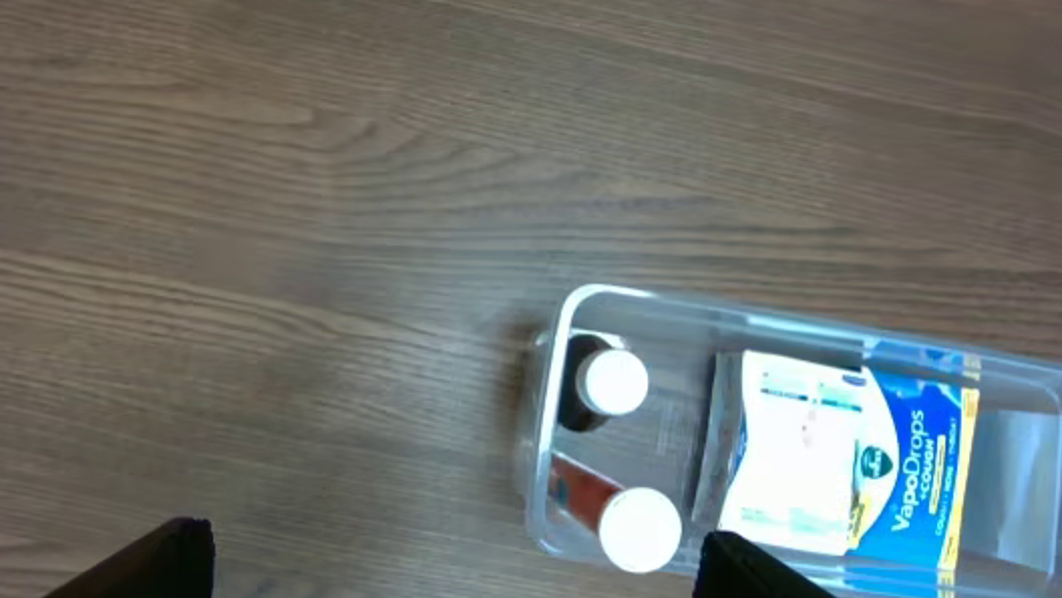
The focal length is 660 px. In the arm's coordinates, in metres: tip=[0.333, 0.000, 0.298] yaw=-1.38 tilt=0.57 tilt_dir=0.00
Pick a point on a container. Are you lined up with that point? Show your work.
Container: at (1020, 580)
Spot straight below the gripper: (390, 431)
Gap right in the picture ≈ 0.361 m
Gap up in the picture ≈ -0.083 m
Picture right, in the arm's axes = (cos(yaw), sin(yaw)) = (cos(-1.38), sin(-1.38)) = (0.190, -0.982)
Picture up, in the arm's axes = (-sin(yaw), cos(yaw)) = (0.982, 0.190)
Move = gap right × picture right + gap up × picture up = 0.361 × (0.190, -0.982) + (-0.083) × (0.982, 0.190) = (-0.013, -0.370) m
Goal = tip + move = (0.333, 0.000) + (-0.013, -0.370) = (0.320, -0.370) m
Distance to move = √((-0.013)² + (-0.370)²) = 0.370 m
Lined up (within 0.02 m)? 0.370 ≥ 0.02, so no
